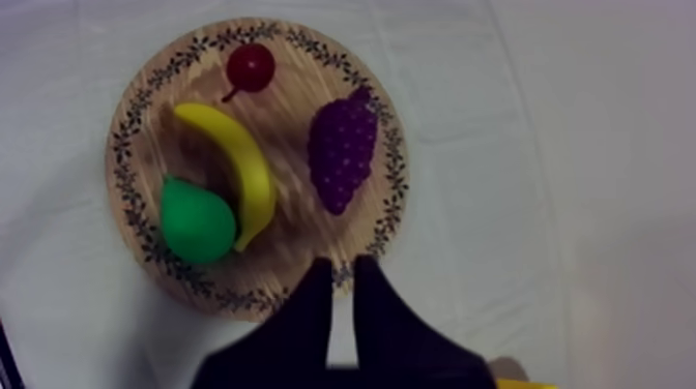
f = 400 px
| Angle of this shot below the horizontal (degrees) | 68 |
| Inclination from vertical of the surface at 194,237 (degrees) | 71 |
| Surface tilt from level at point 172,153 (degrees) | 5 |
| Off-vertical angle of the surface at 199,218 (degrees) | 84 |
